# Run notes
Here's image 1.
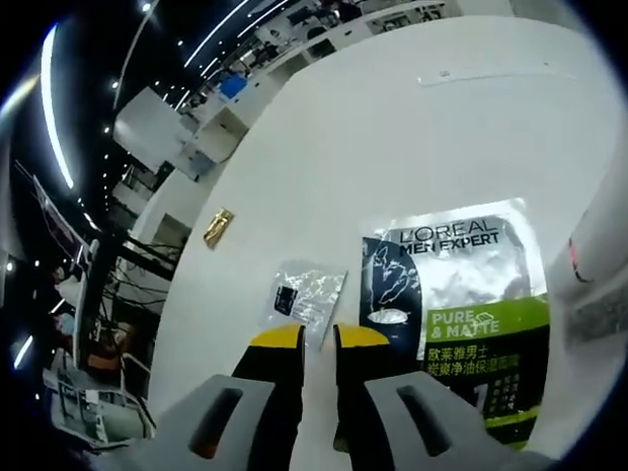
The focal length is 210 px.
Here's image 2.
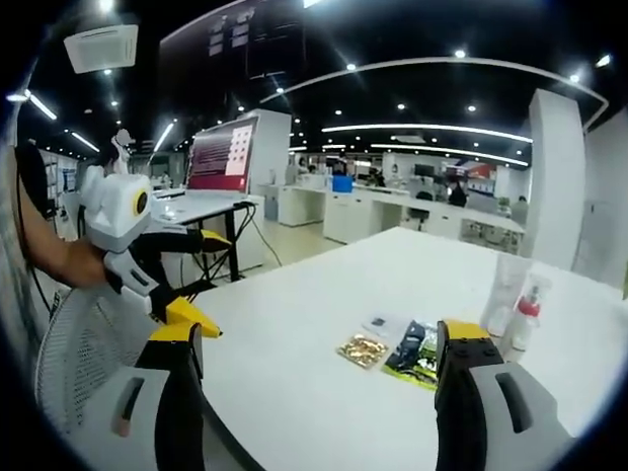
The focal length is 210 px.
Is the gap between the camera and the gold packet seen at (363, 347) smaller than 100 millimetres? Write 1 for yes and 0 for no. 0
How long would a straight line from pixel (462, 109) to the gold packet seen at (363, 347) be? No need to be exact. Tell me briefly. About 4706 millimetres, straight-line.
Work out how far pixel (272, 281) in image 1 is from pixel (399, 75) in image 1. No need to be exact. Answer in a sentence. It's about 347 millimetres.
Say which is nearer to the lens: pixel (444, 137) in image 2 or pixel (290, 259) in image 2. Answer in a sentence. Pixel (290, 259) in image 2 is the nearer one.
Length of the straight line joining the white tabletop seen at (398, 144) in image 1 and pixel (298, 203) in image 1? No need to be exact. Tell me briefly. 120 millimetres
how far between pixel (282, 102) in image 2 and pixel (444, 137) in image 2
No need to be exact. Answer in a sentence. It's about 4239 millimetres.
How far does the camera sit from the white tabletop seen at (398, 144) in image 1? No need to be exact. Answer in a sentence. The camera is 181 millimetres from the white tabletop seen at (398, 144) in image 1.
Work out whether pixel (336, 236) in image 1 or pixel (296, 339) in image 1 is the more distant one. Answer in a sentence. Pixel (336, 236) in image 1 is deeper.
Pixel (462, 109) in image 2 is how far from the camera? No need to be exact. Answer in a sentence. I'd estimate 2932 millimetres.
